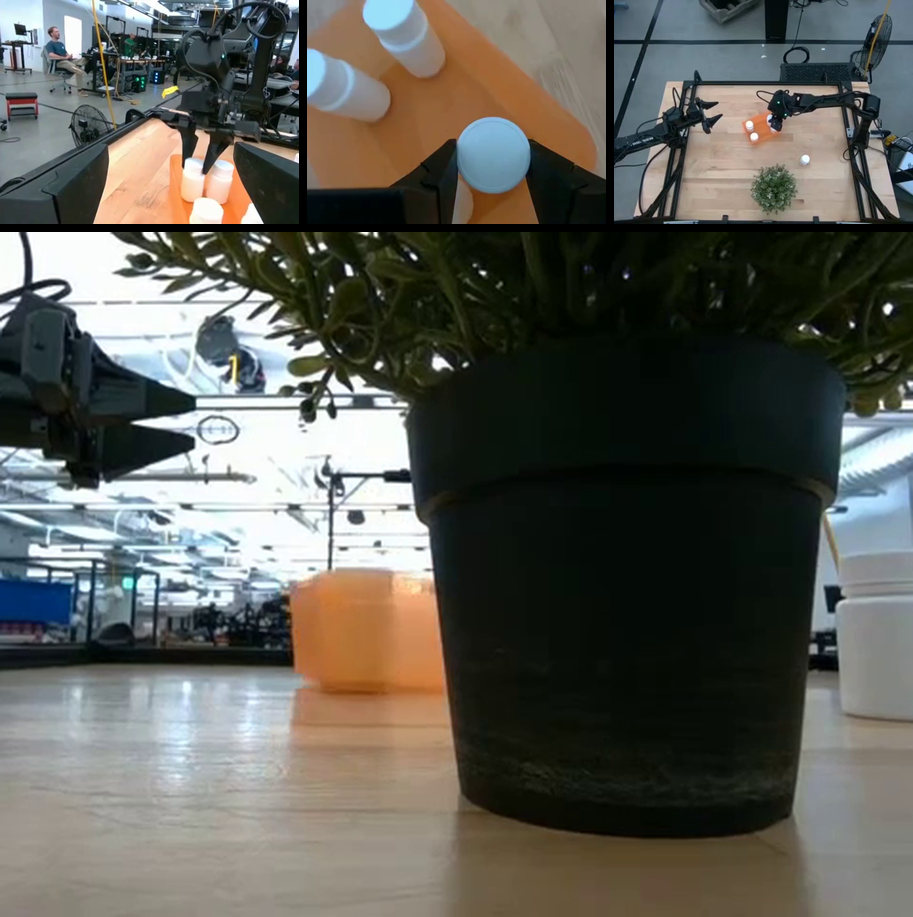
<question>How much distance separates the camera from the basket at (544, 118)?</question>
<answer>6.2 inches.</answer>
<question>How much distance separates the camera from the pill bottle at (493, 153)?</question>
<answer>3.6 inches.</answer>
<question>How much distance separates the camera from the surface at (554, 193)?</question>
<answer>2.6 inches.</answer>
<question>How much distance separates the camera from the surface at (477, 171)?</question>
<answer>3.7 inches.</answer>
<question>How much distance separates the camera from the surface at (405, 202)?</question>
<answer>1.6 inches.</answer>
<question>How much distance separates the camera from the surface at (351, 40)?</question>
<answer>8.7 inches.</answer>
